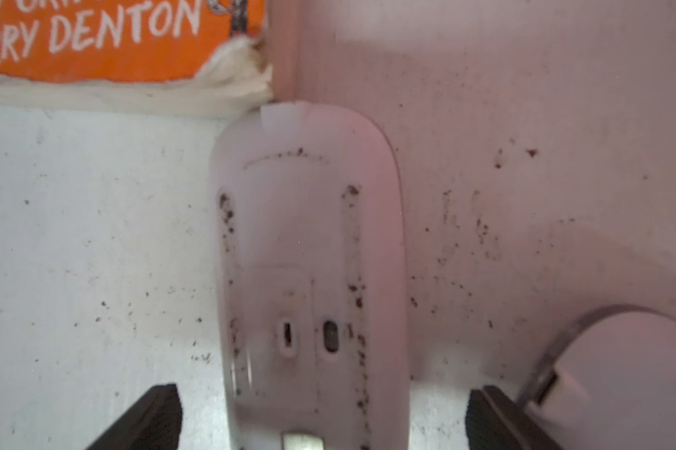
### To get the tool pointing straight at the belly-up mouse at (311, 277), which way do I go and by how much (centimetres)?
Left 0.5 centimeters, up 3.5 centimeters.

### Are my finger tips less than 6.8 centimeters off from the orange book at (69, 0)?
No.

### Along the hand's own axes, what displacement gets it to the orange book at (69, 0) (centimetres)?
Left 7.0 centimeters, up 9.4 centimeters, forward 4.2 centimeters.

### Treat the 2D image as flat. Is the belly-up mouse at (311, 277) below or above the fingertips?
Above.

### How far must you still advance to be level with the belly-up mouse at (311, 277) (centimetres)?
0.9 centimeters.

